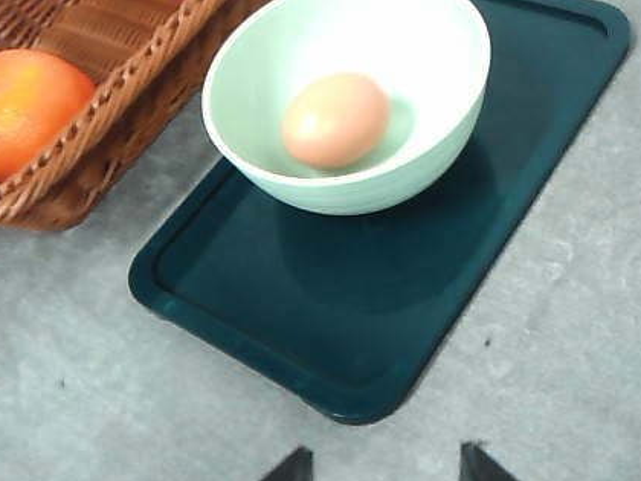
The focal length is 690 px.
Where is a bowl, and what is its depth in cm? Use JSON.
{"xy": [399, 28], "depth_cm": 35.0}
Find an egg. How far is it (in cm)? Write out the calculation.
Location: (334, 121)
Opposite edges: (297, 160), (374, 83)
Apparent size = sqrt((374 - 297)^2 + (160 - 83)^2) = 109 px
Real size: about 5.5 cm
Distance = focal length * real size / apparent size = 690 * 5.5 / 109 = 34.8 cm
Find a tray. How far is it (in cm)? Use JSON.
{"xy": [338, 307], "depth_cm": 32.0}
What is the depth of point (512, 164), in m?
0.342
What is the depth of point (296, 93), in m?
0.347
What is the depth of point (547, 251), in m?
0.319
